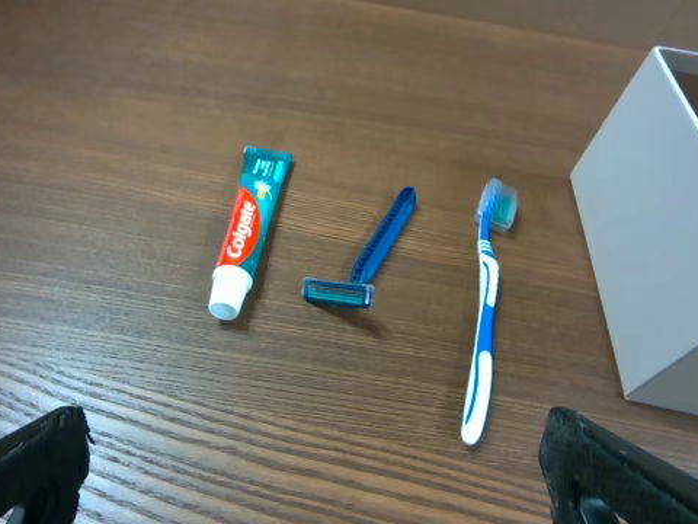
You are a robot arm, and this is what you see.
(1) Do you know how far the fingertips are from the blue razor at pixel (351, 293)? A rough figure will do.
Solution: The blue razor at pixel (351, 293) is located 16 cm from the end effector's fingertips.
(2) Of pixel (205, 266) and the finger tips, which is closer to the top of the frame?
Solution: Pixel (205, 266) is nearer the top of the frame than the finger tips.
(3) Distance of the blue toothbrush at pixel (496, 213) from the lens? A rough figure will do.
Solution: The depth of the blue toothbrush at pixel (496, 213) is 31 cm.
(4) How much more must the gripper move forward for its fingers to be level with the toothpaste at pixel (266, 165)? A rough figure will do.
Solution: The forward distance from the fingertips along the approach axis to the toothpaste at pixel (266, 165) is 25 cm.
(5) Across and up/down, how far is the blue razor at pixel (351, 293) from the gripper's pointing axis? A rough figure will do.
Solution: To center the blue razor at pixel (351, 293) on the tool axis, the gripper moves 2 cm right and 6 cm down.
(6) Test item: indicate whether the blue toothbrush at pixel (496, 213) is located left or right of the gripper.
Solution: Relative to my fingers, the blue toothbrush at pixel (496, 213) is on my right.
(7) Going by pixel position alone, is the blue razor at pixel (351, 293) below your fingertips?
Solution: No.
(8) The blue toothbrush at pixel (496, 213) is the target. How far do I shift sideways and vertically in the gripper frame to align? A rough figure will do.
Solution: The alignment correction needed for the blue toothbrush at pixel (496, 213) in the tool frame is 12 cm right and 4 cm down.
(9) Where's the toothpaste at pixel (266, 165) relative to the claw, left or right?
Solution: Relative to the end effector, the toothpaste at pixel (266, 165) falls on the left.
